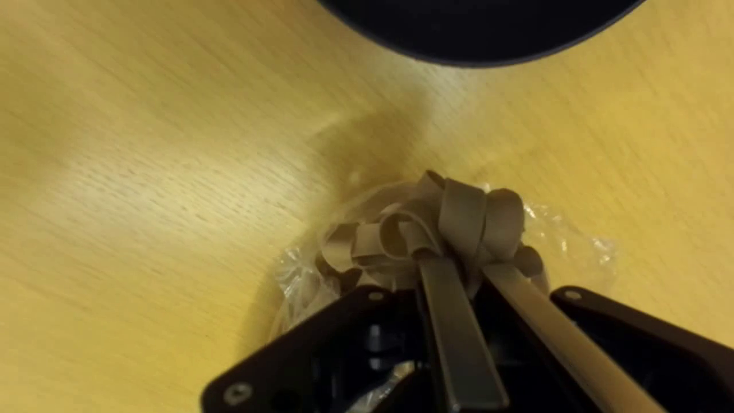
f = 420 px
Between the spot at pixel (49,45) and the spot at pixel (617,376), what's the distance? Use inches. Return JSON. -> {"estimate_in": 9.6}
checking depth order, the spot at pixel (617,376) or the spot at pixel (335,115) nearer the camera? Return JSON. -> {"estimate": "spot at pixel (617,376)"}
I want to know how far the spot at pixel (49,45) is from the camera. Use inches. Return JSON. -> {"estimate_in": 7.4}
